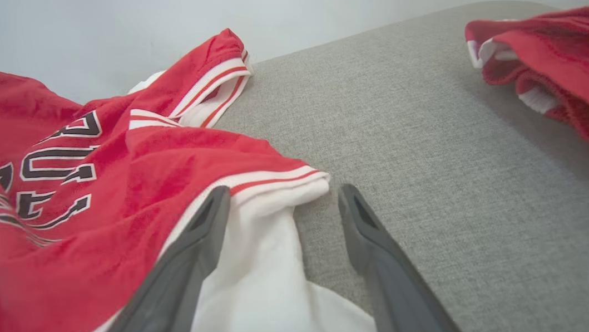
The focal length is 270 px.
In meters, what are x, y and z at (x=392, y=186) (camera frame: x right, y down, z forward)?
(0.049, 0.010, 0.136)

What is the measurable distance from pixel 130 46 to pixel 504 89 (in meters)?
0.527

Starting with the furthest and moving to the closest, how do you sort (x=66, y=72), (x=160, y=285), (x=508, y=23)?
(x=66, y=72) → (x=508, y=23) → (x=160, y=285)

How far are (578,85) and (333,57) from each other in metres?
0.202

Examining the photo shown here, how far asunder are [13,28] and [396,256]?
0.649m

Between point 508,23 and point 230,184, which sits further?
point 508,23

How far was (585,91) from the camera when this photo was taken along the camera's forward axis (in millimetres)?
106

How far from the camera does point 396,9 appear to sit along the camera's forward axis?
1.567 feet

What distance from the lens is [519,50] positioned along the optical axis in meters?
0.133

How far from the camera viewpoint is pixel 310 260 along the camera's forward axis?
0.117 meters

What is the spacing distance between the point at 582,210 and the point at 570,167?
0.081 feet

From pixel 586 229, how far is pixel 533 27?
0.331 feet

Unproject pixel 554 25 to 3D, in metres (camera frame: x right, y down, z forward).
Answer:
(0.122, -0.066, 0.126)

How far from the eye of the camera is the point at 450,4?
0.479 metres

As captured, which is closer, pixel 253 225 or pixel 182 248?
pixel 182 248

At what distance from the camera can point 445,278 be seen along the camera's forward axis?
10.0cm

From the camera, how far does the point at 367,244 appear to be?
81 mm

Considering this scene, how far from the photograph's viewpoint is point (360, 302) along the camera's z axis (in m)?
0.103

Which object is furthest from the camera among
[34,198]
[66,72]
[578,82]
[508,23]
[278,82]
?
[66,72]

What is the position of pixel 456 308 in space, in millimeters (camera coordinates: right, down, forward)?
(58, 51, 93)

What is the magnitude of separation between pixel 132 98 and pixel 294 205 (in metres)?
0.187

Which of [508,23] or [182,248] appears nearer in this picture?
[182,248]

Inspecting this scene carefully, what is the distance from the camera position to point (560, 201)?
11.2 cm
